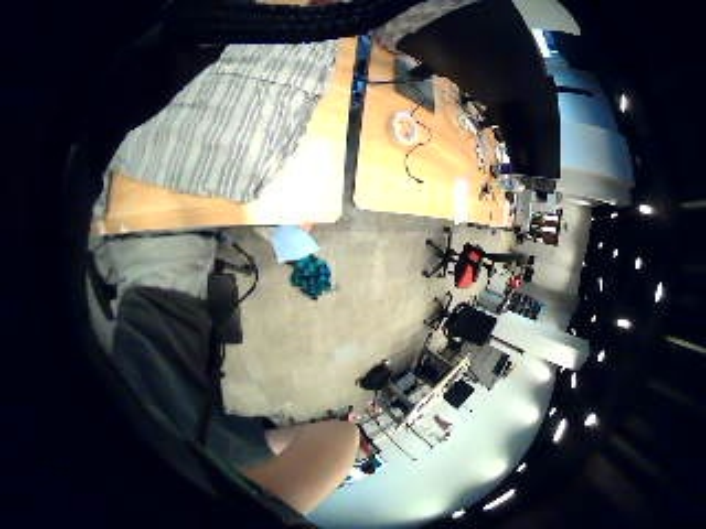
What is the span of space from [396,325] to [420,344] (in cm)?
95.6

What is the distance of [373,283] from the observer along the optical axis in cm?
163.6

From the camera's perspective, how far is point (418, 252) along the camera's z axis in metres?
1.85

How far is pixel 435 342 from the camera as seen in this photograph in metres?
2.79

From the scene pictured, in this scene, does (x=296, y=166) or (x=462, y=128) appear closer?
(x=296, y=166)

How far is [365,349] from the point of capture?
1.79m

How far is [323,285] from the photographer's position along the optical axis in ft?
4.10

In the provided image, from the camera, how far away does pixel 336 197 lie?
1.272 ft

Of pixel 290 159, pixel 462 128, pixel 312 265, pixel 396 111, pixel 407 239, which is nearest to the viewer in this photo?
pixel 290 159

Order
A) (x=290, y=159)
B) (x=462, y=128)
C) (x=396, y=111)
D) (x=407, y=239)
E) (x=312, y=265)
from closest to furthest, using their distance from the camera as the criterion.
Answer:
(x=290, y=159), (x=396, y=111), (x=462, y=128), (x=312, y=265), (x=407, y=239)

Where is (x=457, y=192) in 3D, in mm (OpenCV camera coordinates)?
(498, -238, 743)

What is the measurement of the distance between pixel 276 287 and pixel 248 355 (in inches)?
29.59

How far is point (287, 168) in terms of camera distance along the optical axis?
320mm

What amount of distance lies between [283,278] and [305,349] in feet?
2.55

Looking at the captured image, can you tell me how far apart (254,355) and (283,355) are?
0.877ft

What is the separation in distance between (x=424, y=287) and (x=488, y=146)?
1727 millimetres

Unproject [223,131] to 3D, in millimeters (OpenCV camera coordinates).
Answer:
(-251, -209, 230)

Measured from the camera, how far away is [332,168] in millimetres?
368

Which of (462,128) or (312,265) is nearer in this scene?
(462,128)

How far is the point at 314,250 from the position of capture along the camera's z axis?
1.23 meters

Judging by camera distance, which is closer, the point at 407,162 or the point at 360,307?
the point at 407,162

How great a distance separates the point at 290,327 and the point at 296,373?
0.65 metres

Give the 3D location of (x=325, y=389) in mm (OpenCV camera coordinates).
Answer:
(-382, 1824, 1641)
